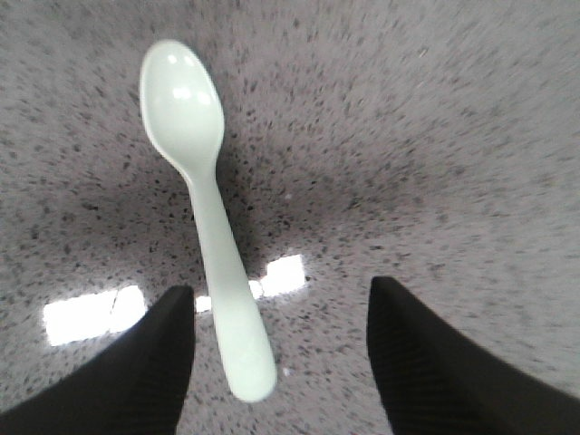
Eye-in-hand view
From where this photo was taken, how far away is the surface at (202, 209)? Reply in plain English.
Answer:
I'd say 186 millimeters.
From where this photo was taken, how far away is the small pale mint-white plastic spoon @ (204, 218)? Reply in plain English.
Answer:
I'd say 186 millimeters.
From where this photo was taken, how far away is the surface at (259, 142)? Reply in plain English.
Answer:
I'd say 196 millimeters.
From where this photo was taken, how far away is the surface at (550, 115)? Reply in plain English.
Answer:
I'd say 221 millimeters.
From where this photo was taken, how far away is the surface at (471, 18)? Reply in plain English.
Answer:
I'd say 213 millimeters.
